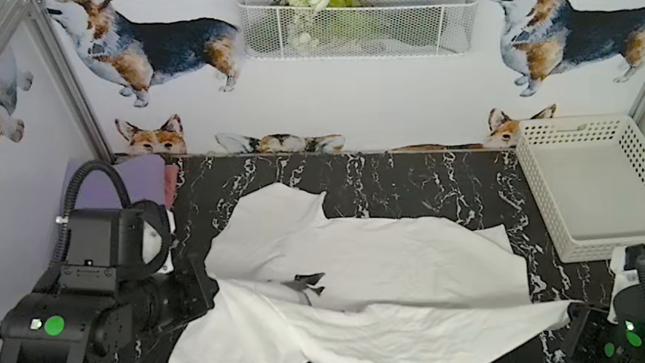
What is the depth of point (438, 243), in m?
1.107
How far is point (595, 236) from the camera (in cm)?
99.4
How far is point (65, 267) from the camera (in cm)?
48.4
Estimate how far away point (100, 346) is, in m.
0.433
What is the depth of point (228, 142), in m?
1.258
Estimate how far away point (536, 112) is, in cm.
121.1
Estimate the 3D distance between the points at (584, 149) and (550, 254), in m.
0.310
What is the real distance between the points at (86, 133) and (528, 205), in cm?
95.2
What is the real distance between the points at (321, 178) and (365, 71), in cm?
25.0
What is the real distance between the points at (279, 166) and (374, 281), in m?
0.354
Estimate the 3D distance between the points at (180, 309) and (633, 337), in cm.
45.5
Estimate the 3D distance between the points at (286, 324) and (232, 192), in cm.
49.9
